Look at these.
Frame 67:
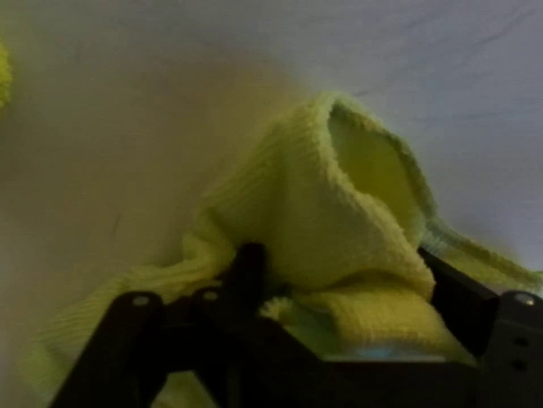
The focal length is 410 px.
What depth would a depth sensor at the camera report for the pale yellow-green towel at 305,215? 128 millimeters
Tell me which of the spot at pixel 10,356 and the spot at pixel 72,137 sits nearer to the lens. The spot at pixel 72,137
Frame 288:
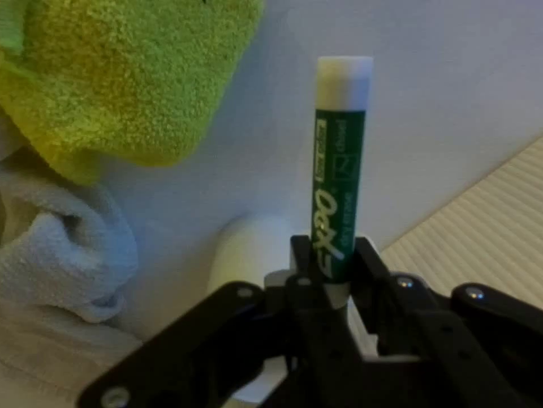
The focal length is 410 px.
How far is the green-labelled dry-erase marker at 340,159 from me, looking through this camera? 136 millimeters
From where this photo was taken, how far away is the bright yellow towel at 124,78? 183 millimeters
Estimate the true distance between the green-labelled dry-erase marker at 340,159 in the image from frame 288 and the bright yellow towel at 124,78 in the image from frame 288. 108 millimeters
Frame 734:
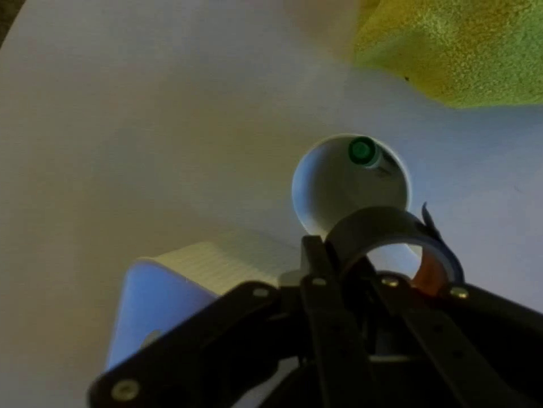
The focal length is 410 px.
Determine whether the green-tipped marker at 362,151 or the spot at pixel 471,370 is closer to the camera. The spot at pixel 471,370
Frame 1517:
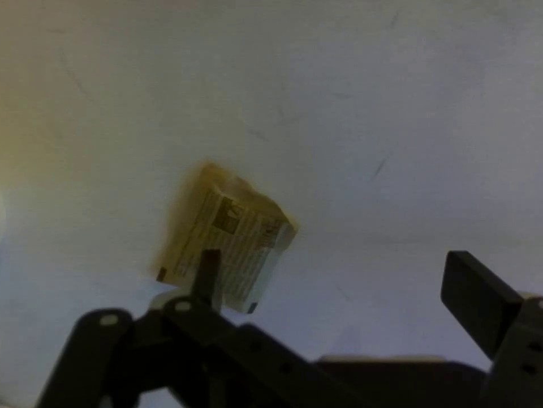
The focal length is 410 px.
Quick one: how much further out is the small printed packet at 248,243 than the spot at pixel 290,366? 106 millimeters
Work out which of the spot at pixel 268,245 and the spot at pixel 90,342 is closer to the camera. The spot at pixel 90,342
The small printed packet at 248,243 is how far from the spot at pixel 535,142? 135 millimeters
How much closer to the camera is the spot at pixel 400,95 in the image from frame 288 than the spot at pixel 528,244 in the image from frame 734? 67 millimeters
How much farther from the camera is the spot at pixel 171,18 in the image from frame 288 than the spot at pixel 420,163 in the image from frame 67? 29 millimeters
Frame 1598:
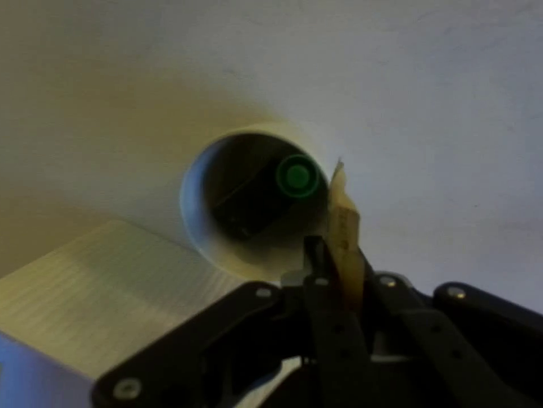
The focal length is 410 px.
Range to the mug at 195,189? 223 millimeters
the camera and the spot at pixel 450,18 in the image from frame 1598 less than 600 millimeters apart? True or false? True
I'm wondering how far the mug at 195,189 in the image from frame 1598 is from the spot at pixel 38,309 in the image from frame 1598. 101 millimeters
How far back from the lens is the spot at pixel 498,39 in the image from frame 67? 134 millimeters
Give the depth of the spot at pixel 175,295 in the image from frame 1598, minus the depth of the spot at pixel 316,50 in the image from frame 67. 135 millimeters
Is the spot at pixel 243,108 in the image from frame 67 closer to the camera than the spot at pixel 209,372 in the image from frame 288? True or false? False
